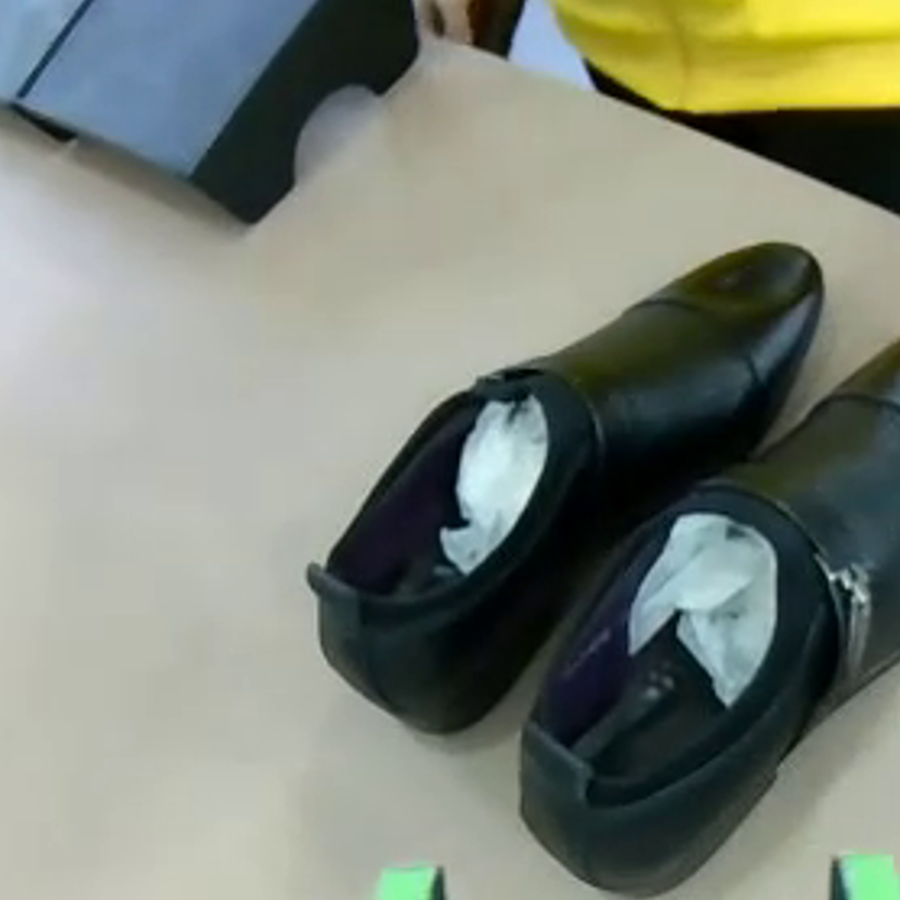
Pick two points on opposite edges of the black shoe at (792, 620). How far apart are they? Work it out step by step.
Real size ≈ 8.9 cm
Opposite edges: (674, 505), (860, 686)
Size in the image = √((860 - 674)² + (686 - 505)²) = 260 px
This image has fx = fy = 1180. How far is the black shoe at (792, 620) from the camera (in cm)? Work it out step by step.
Distance = focal length · real size / size in the image = 1180 · 8.9 / 260 = 40.4 cm
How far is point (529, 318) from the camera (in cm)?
56.5
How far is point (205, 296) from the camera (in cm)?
62.3
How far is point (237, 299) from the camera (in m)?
0.616
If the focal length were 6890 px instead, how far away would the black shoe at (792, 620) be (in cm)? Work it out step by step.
Distance = focal length · real size / size in the image = 6890 · 8.9 / 260 = 235.8 cm
